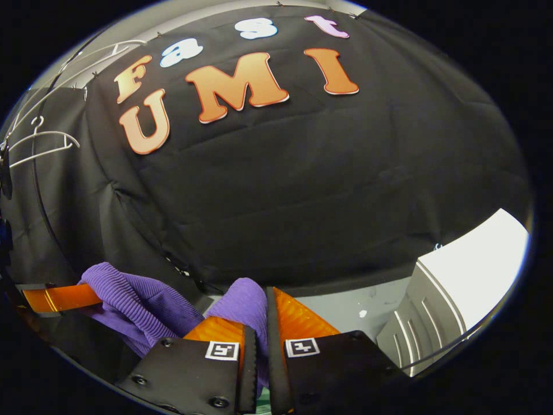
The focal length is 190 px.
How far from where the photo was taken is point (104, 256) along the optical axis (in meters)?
0.595

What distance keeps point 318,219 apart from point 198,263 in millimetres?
741

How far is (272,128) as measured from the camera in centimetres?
61.9

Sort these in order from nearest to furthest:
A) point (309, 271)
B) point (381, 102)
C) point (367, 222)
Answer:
point (381, 102) < point (367, 222) < point (309, 271)

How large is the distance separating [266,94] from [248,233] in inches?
26.88

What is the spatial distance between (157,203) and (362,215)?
991 mm

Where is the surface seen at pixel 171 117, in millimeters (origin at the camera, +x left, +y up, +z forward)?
(417, 431, 588)

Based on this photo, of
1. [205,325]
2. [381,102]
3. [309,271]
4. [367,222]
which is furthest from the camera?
[309,271]

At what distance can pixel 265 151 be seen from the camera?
25.98 inches

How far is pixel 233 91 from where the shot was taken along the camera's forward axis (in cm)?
55.2

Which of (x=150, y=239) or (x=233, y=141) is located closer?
(x=233, y=141)

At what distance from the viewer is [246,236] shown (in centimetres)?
85.6

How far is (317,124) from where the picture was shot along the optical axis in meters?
0.604

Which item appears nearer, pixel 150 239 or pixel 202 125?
pixel 202 125

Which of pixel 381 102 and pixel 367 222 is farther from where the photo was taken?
pixel 367 222

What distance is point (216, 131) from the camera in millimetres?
623

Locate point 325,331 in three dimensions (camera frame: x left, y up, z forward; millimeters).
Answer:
(-30, -75, 77)

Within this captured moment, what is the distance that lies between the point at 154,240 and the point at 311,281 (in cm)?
96.4

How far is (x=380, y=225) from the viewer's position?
0.798 m

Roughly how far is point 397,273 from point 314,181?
93.7 cm

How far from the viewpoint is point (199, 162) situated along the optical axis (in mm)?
686

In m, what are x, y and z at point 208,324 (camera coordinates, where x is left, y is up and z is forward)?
(0.037, -0.078, 0.083)

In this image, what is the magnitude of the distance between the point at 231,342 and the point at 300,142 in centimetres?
67.7
